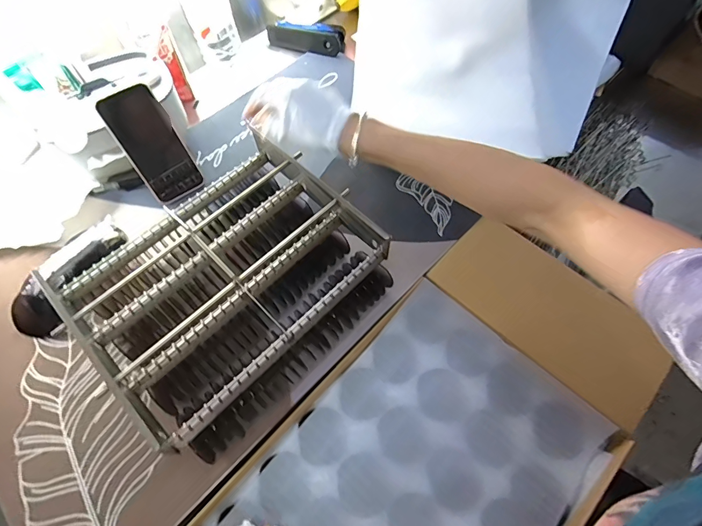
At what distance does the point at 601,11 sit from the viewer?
67.2 centimetres

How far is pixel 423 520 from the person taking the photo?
0.435 meters

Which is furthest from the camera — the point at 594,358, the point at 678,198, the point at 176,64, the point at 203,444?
the point at 678,198

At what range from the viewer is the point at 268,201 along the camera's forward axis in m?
0.503

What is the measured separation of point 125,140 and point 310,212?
1.183 feet

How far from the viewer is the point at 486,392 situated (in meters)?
0.497

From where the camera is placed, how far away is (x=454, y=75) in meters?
0.700

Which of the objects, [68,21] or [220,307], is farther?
[68,21]

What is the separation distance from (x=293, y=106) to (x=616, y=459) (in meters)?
0.539

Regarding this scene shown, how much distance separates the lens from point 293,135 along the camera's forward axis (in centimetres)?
41.6

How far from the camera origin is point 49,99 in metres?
0.583

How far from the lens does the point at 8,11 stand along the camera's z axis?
0.523 metres

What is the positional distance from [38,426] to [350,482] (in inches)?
14.62

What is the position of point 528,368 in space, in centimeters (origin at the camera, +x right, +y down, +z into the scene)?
(22.4, 13.4, 48.9)

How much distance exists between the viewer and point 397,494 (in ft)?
1.469

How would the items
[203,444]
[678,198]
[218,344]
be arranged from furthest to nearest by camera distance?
[678,198] > [218,344] > [203,444]

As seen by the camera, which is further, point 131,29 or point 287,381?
point 131,29

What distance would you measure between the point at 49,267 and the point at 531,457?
66.8cm

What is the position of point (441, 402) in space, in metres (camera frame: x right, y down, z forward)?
(0.115, 0.177, 0.492)

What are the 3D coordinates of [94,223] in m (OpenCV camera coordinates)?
(-0.386, -0.060, 0.581)

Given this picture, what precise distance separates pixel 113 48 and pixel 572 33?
77.4 cm

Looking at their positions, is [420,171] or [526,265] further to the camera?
[526,265]

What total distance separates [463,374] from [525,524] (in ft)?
0.561
